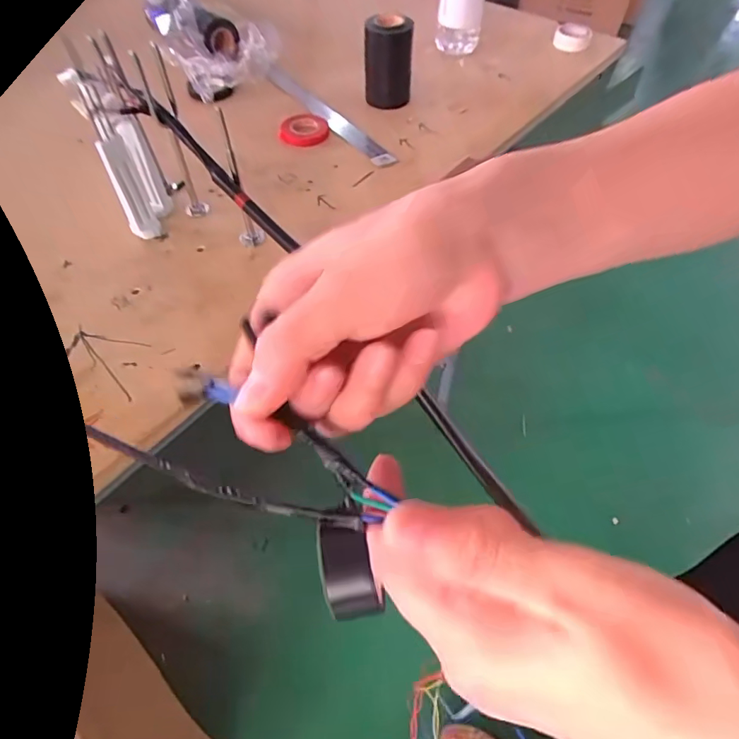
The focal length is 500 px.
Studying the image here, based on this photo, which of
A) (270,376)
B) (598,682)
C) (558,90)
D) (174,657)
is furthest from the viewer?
(174,657)

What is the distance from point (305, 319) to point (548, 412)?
4.611ft

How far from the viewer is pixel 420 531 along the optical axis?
0.493ft

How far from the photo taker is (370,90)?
2.194ft

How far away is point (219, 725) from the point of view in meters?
0.895

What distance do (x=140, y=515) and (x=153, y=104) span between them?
2.863 feet

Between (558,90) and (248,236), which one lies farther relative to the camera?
(558,90)

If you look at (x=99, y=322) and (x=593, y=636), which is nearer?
(x=593, y=636)

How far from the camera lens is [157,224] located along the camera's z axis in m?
0.508

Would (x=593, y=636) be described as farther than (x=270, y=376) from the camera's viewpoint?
No

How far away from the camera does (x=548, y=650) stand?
0.136 meters

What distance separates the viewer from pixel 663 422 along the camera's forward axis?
144.7 centimetres

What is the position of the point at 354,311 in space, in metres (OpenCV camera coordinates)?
(-0.005, -0.020, 0.171)

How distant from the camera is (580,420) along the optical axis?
145.3 cm

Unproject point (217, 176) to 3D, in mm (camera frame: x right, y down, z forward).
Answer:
(-138, -176, 453)

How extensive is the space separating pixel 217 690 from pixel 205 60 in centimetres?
104.8

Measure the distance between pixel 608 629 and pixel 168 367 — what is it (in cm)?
36.8

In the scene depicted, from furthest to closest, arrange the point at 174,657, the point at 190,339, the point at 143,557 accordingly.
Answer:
the point at 143,557 → the point at 174,657 → the point at 190,339

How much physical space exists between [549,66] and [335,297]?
2.527 ft

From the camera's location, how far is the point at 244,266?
1.585 feet

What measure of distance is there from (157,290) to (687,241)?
420 millimetres

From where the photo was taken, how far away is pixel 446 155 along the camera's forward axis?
58.9cm

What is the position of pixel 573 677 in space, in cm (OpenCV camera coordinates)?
(5.4, 8.2, 13.3)
